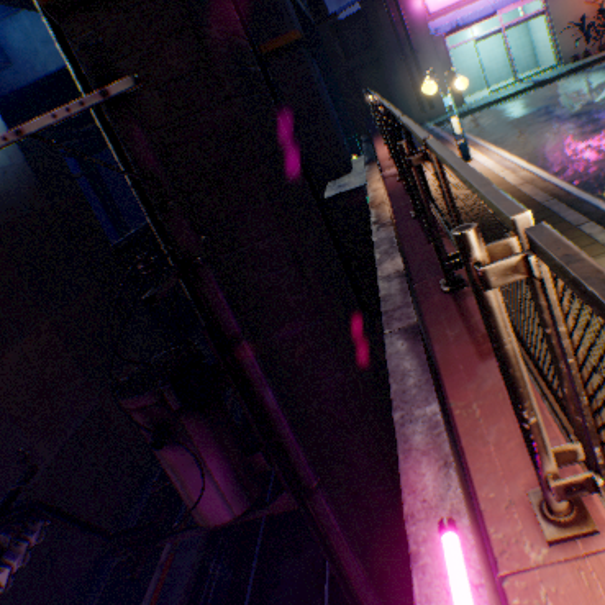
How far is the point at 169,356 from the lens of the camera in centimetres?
544

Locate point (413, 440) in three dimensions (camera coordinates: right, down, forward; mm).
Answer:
(881, 1055, 4164)

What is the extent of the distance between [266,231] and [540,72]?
68.2 ft

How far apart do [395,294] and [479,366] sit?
3.48 metres

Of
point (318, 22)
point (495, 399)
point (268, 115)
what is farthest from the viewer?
point (318, 22)

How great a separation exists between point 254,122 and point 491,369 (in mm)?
4408

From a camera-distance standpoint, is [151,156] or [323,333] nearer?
[151,156]

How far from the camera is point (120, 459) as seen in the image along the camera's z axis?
1722 centimetres

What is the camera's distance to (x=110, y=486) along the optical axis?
16.5 metres

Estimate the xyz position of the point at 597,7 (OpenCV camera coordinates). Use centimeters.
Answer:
(1196, -1196, 1961)

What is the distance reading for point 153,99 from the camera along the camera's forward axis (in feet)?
18.6

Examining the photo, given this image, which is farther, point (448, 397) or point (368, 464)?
point (368, 464)

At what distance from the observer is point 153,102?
18.7 feet

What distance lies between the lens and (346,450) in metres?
7.32

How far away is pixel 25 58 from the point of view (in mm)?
18032

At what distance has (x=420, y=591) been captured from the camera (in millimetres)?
3059

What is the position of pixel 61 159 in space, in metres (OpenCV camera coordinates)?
(-10.45, -6.31, 22.99)

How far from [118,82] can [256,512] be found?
4.41 meters

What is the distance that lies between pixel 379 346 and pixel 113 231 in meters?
51.4

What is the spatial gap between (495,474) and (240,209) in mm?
4371

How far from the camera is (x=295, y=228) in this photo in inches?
256

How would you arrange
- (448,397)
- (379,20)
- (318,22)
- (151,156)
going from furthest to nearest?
(318,22) → (379,20) → (151,156) → (448,397)

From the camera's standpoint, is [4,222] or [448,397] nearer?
[448,397]
